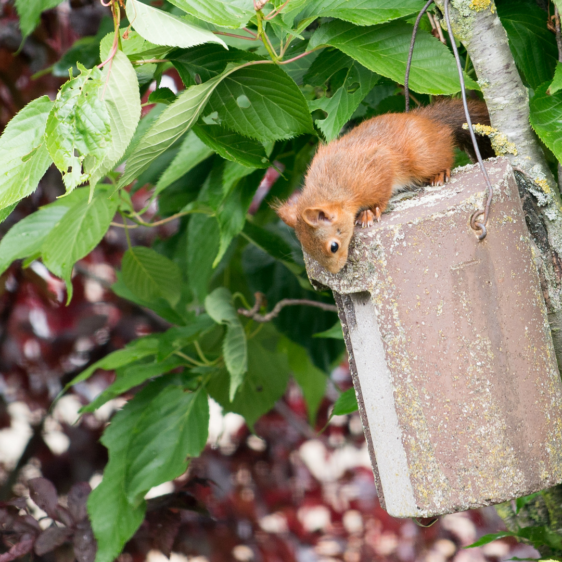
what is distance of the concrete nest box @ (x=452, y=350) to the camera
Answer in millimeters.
Around 957 millimetres.
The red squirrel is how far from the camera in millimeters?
Around 1050 millimetres.
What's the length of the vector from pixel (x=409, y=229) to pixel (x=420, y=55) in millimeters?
Around 174 millimetres.
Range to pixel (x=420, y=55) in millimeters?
Around 1038 millimetres.
